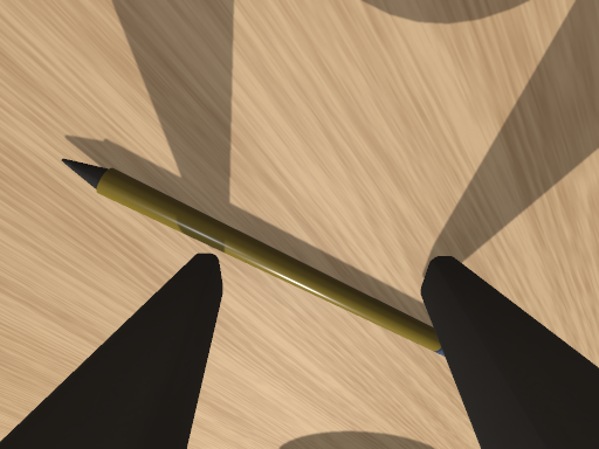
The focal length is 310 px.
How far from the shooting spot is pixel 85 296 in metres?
0.122

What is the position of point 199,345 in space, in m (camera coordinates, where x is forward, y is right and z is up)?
(0.075, -0.024, -0.029)

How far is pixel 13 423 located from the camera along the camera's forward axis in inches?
8.46

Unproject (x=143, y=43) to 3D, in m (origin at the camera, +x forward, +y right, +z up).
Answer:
(0.067, -0.034, 0.039)

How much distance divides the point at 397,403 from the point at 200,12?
175 millimetres

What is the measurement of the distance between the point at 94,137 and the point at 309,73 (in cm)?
5.8

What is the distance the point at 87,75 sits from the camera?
0.072 m

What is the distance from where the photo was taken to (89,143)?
0.082 meters

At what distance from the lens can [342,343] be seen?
0.419ft

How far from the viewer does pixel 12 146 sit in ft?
0.278

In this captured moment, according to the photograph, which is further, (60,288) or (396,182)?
(60,288)

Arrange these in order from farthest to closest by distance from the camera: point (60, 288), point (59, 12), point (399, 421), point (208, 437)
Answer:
point (208, 437), point (399, 421), point (60, 288), point (59, 12)

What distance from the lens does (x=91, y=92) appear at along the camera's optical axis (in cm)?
7.4

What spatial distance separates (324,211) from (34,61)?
7.7 centimetres

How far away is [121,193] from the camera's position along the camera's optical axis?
0.082 meters

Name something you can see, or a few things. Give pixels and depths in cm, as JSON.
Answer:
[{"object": "pen", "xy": [250, 251], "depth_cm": 9.2}]

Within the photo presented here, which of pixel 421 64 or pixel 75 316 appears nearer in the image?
pixel 421 64

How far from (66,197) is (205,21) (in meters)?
0.067
